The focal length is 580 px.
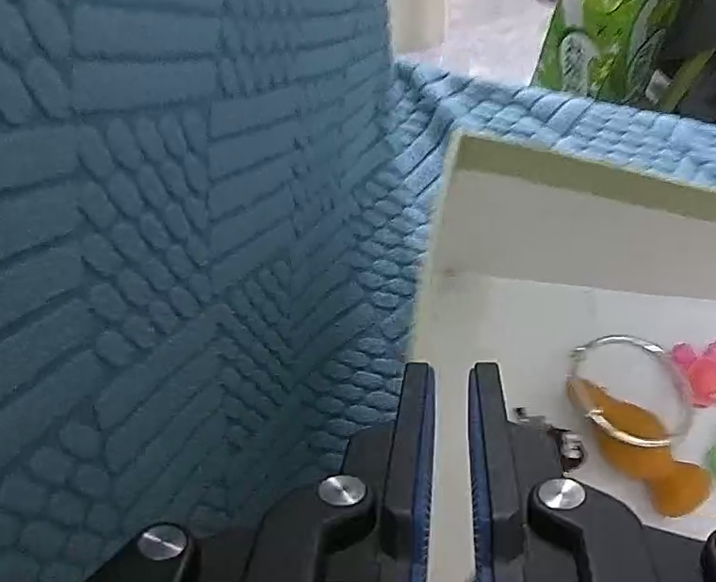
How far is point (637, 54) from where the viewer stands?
0.665 m

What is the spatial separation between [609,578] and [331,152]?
0.223 meters

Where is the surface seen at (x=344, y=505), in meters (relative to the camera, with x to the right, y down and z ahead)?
(-0.003, 0.030, 0.077)

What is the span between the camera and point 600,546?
0.063 meters

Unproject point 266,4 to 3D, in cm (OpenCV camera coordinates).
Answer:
(-3.2, -8.9, 16.6)

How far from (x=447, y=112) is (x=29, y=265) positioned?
0.270 m

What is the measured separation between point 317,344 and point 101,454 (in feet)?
0.465

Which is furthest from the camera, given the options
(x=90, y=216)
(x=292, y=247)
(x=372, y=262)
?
(x=372, y=262)

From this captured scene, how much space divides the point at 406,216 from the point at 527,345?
0.096 meters

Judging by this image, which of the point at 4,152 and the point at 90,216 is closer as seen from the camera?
the point at 4,152

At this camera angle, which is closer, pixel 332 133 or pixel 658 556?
pixel 658 556

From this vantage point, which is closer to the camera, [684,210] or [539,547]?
[539,547]

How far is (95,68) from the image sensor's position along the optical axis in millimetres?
104

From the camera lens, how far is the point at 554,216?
232 millimetres

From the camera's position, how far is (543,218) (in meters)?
0.233

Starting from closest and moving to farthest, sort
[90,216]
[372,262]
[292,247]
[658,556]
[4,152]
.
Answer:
[658,556], [4,152], [90,216], [292,247], [372,262]

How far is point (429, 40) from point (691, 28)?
37.4 centimetres

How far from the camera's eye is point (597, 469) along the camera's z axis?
231 millimetres

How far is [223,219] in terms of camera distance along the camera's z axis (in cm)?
17.4

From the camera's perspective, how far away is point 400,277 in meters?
0.290

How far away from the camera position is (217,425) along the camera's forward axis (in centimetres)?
18.8

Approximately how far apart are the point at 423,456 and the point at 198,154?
10.4cm

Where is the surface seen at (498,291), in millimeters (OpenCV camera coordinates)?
(63, 1, 256)
